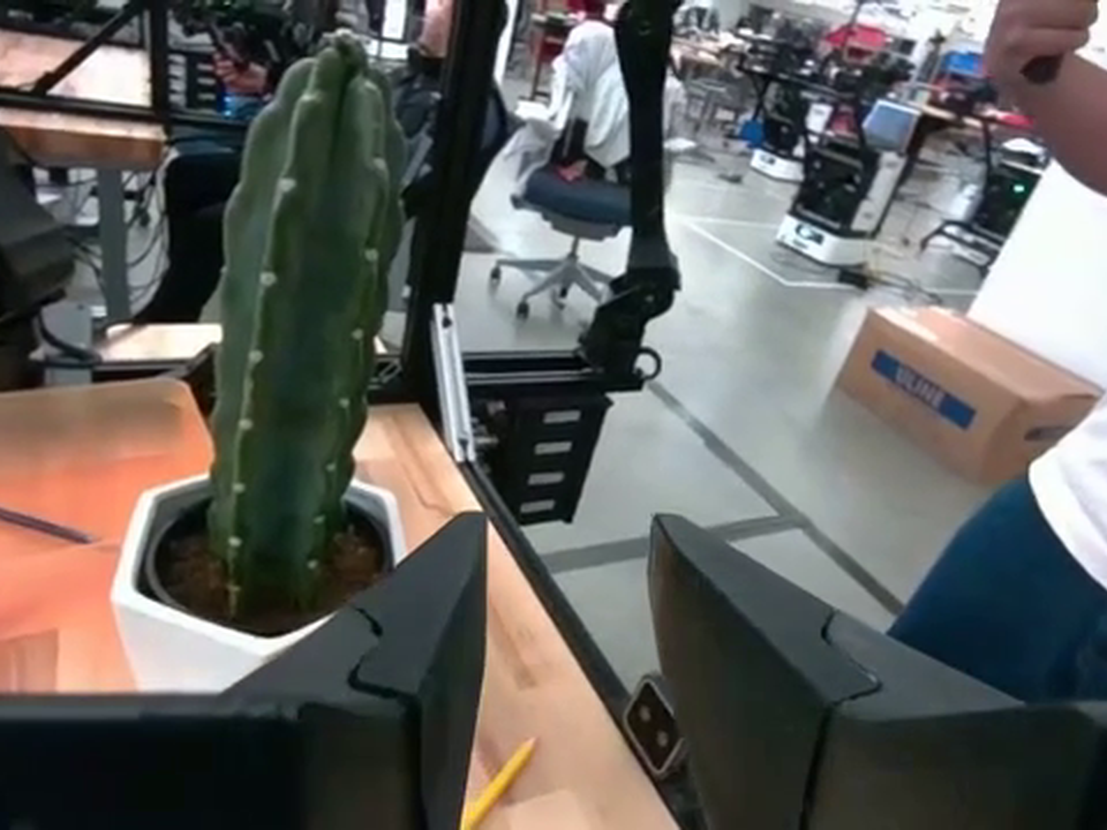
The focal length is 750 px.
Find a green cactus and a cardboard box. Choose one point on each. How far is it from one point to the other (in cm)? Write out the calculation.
Green cactus: pixel (314, 220), depth ≈ 26.9 cm
Cardboard box: pixel (976, 395), depth ≈ 281.6 cm
Offset in the image plane ≈ 183.4 cm
Depth offset = 281.6 - 26.9 = 254.7 cm
Straight-line distance = √(offset in the image plane² + depth offset²) = √(183.4² + 254.7²) = 313.9 cm
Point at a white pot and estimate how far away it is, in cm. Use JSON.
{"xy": [192, 655], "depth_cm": 31.9}
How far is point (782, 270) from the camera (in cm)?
490.4
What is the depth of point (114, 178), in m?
1.454
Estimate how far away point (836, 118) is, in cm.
526.9
